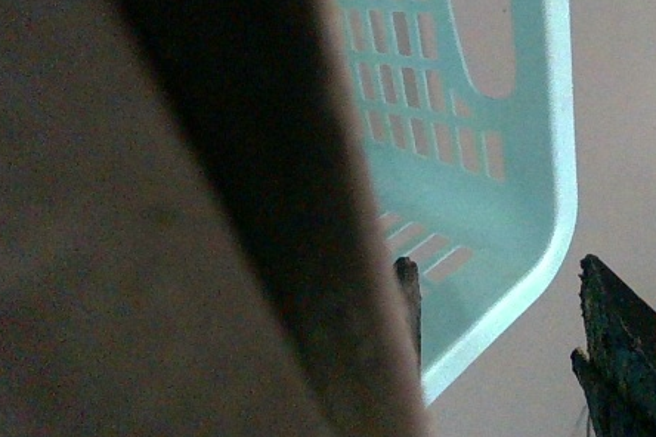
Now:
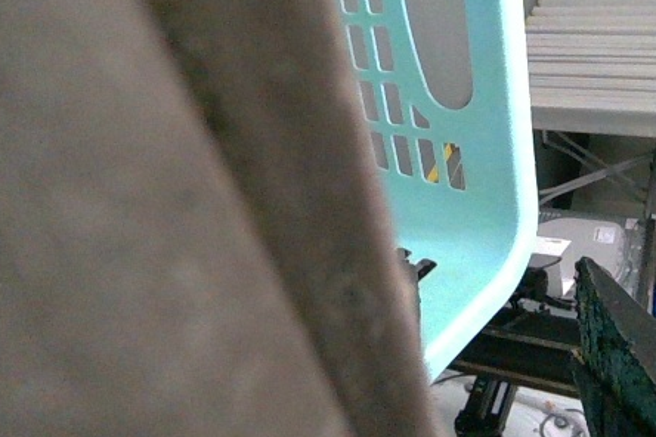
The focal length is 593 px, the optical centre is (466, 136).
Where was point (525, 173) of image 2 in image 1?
moved
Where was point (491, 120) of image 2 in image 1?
moved
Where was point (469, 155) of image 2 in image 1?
moved
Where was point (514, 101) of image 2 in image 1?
moved
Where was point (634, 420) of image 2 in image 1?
on the gripper
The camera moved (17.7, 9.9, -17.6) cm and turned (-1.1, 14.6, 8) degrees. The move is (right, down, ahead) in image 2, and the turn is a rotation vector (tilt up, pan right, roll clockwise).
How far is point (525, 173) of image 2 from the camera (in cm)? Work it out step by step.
In image 1: it moved, so can't triangulate
Depth: about 26.2 cm
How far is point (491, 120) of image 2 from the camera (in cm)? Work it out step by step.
In image 1: it moved, so can't triangulate
Depth: about 25.6 cm
